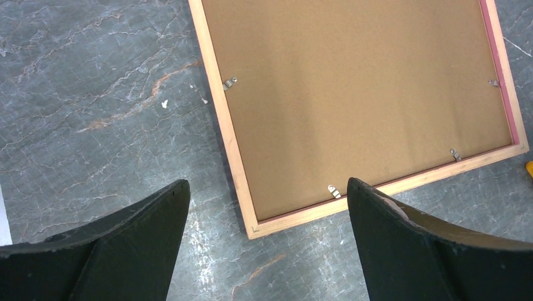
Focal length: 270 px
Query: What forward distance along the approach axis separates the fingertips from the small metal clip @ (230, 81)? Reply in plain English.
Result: In the pointing direction, the distance still to close between the jaws and the small metal clip @ (230, 81) is 198 mm.
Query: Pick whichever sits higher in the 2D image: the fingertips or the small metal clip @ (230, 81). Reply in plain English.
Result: In the 2D image, the small metal clip @ (230, 81) appears higher than the fingertips.
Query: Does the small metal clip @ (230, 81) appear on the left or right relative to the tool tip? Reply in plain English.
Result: Aligning the TCP with the small metal clip @ (230, 81) requires a shift to the left.
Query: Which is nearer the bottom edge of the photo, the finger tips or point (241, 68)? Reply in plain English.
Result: The finger tips are nearer the bottom of the photo than point (241, 68).
